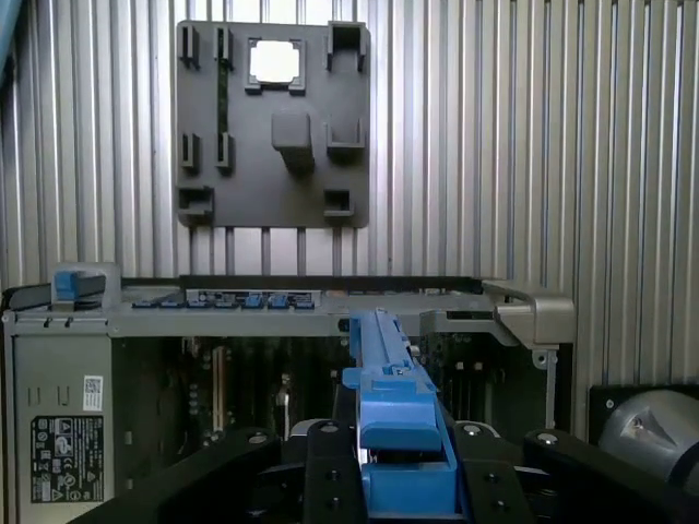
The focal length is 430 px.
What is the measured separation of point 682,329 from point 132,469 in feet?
2.014

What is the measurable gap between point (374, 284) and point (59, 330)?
289 millimetres

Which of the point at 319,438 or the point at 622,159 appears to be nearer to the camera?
the point at 319,438

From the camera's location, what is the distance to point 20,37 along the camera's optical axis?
0.452 meters

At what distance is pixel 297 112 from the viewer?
0.335 metres

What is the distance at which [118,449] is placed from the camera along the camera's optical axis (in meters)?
0.321

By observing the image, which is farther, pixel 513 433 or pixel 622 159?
pixel 622 159

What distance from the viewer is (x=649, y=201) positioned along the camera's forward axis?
0.509 m

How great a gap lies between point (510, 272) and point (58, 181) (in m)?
0.506

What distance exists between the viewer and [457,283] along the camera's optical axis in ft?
1.550

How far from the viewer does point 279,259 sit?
0.478 m

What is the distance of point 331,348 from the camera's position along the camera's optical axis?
0.468 m

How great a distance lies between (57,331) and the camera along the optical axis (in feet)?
0.985

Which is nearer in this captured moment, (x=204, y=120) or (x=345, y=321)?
(x=345, y=321)

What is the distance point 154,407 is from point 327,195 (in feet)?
0.853

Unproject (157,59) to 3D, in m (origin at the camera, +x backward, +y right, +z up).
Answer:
(-0.463, -0.207, 0.226)

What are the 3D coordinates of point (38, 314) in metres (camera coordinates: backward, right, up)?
(-0.300, -0.218, -0.033)

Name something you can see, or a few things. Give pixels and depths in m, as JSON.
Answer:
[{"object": "disk", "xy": [395, 420], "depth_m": 0.106}, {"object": "small square chip", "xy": [274, 61], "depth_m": 0.453}]
